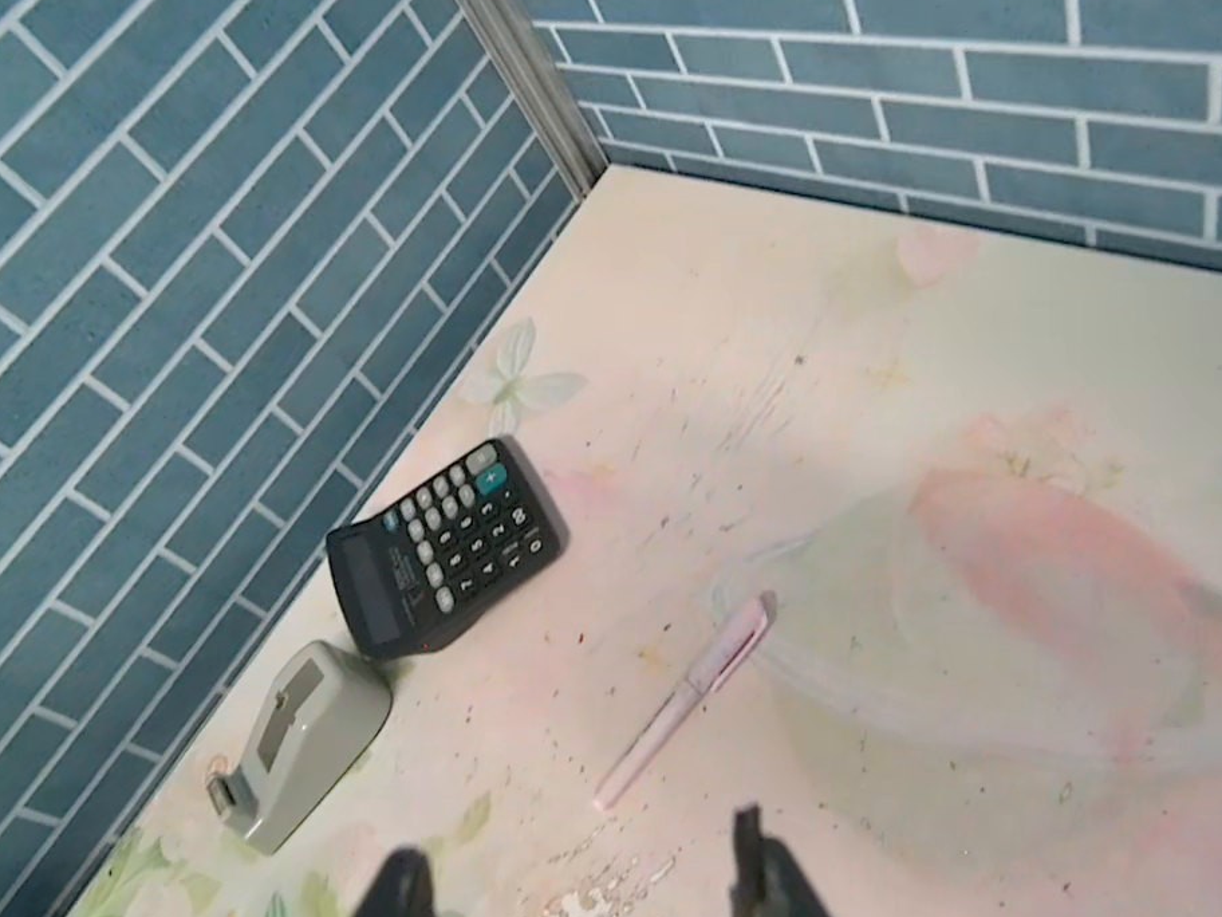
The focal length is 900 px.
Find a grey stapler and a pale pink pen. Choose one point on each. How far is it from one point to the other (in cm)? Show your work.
Grey stapler: pixel (322, 715), depth: about 56.5 cm
Pale pink pen: pixel (751, 620), depth: about 51.2 cm
Difference across the image: about 26.6 cm
Depth difference = 56.5 - 51.2 = 5.3 cm
Straight-line distance = sqrt(difference across the image^2 + depth difference^2) = sqrt(26.6^2 + 5.3^2) = 27.1 cm
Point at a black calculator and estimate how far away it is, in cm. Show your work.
Location: (429, 563)
Opposite edges: (344, 615), (545, 496)
Size in the image = sqrt((545 - 344)^2 + (615 - 496)^2) = 234 px
Real size: about 15.4 cm
Distance = focal length * real size / size in the image = 900 * 15.4 / 234 = 59.2 cm
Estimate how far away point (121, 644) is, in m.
0.665
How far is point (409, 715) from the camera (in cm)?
58.9
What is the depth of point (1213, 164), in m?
0.466
